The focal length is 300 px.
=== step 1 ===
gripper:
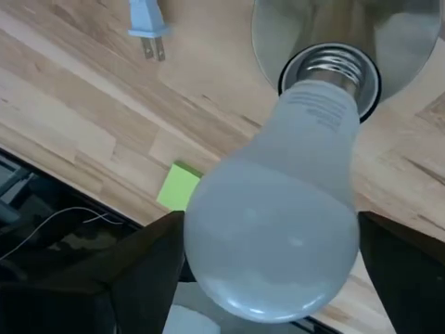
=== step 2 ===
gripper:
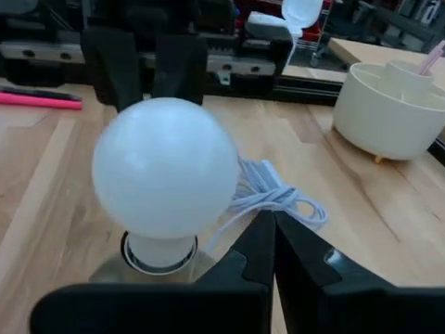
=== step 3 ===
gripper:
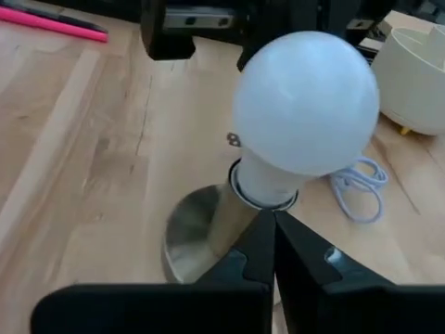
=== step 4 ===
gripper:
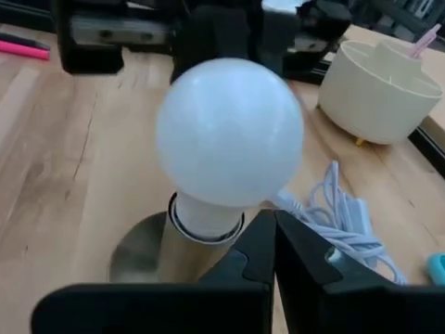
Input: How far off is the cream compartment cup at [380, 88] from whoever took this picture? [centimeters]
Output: 34.8 centimeters
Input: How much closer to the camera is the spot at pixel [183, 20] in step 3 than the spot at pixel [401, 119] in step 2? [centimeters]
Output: 20.0 centimeters
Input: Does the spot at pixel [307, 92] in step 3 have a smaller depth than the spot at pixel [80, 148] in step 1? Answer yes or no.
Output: Yes
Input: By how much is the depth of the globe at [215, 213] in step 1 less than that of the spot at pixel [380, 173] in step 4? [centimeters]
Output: 28.5 centimeters
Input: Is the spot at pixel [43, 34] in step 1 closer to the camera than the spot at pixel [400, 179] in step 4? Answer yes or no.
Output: Yes
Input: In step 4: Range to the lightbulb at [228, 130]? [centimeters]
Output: 10.3 centimeters
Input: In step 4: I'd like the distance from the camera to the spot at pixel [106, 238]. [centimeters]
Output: 21.8 centimeters
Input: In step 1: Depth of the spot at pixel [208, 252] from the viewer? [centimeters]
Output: 8.3 centimeters
